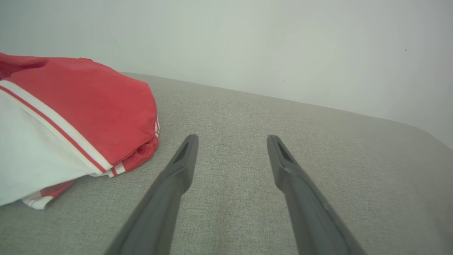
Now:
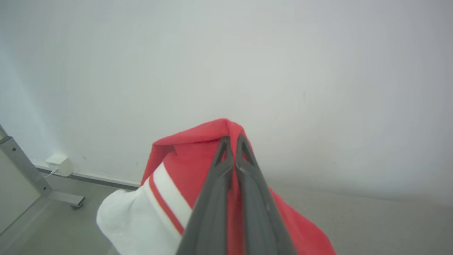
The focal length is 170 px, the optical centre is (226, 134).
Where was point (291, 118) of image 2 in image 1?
[253, 15]
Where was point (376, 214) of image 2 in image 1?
[330, 109]
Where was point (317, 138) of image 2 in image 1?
[279, 44]
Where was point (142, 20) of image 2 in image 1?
out of view
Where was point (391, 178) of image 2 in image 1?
[351, 102]
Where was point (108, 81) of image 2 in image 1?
out of view
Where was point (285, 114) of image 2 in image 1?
[247, 10]
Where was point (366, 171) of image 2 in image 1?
[327, 91]
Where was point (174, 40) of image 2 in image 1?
out of view
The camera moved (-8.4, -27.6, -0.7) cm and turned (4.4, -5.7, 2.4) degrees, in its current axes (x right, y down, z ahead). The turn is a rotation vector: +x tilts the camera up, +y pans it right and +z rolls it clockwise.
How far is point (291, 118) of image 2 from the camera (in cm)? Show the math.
Match in image 1: (253, 15)
Lens distortion: small
Corrected for the turn = (253, 15) rotated by (-4.4, 5.7, -2.4) degrees = (264, 30)
Disparity in y = 30 - 118 = -88 px
Pixels from centre = 30 - 134 = -104 px
Depth = (focal length × move down - pixels from centre × move ahead) / disparity = (170 × (-27.6) - (-104) × (-0.7)) / (-88) = (-4692 - 72.8) / (-88) = -4764.8 / (-88) = 54.1 cm
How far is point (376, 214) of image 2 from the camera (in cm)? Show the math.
Match in image 1: (330, 109)
Lens distortion: too large to triangulate
Depth by eye ≈ 45.5 cm
